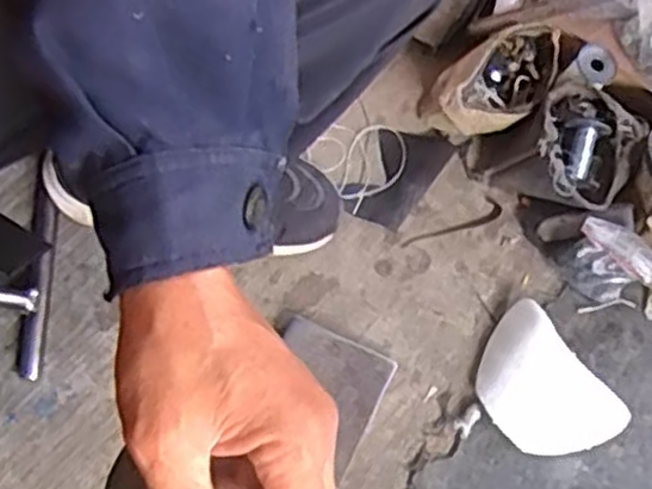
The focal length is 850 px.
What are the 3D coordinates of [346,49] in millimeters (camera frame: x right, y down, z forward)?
(10, -94, 409)

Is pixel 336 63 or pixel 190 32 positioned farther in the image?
pixel 336 63

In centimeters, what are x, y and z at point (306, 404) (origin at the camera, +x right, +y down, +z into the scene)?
(-0.7, 5.9, 31.3)

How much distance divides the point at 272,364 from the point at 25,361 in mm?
455

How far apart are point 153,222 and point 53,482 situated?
0.458 metres

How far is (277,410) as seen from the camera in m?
0.310

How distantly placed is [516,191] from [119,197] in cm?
48.6

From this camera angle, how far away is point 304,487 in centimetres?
30.7

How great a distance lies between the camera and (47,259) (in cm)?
71.9

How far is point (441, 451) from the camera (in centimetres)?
71.3

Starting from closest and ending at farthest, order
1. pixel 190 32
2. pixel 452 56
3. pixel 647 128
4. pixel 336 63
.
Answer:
pixel 190 32 → pixel 336 63 → pixel 647 128 → pixel 452 56

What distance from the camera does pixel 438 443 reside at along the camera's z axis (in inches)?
28.13

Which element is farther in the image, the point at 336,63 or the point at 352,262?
the point at 352,262

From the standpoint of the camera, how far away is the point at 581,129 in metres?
0.698

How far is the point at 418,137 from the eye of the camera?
0.767m

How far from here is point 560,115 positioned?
2.356ft

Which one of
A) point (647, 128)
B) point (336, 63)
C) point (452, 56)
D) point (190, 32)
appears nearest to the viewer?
point (190, 32)

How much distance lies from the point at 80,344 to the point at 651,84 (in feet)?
1.734

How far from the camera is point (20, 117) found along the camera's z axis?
15.78 inches

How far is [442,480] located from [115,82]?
49.9 centimetres

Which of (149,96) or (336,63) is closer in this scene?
(149,96)

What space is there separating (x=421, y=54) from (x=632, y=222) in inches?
9.37

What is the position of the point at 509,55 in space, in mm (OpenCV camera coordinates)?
(160, -165, 740)
